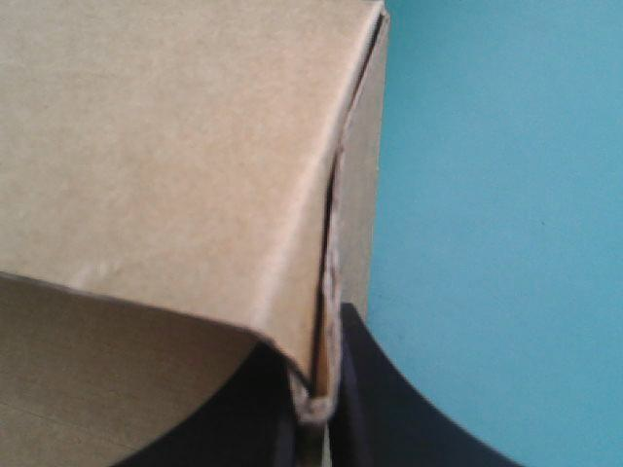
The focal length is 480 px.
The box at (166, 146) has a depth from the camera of 4 in.
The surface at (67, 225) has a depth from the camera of 3 in.
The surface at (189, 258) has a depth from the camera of 3 in.
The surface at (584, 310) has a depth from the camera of 12 in.
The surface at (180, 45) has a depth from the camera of 4 in.
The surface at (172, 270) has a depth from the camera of 3 in.
